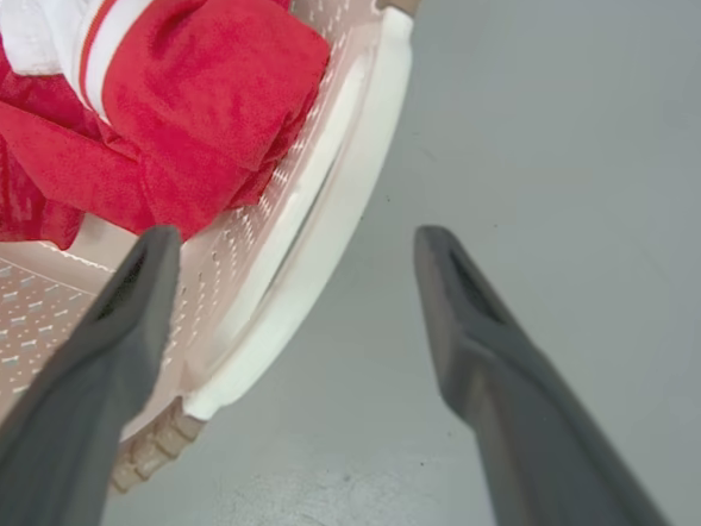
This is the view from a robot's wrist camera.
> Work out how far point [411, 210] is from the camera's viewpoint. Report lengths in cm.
about 32.2 cm
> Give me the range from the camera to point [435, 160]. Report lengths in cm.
about 32.0 cm
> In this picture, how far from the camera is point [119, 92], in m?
about 0.205 m
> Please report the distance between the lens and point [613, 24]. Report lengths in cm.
about 32.0 cm
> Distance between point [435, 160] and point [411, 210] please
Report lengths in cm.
about 3.0 cm
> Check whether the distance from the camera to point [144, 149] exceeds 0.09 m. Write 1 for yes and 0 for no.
1
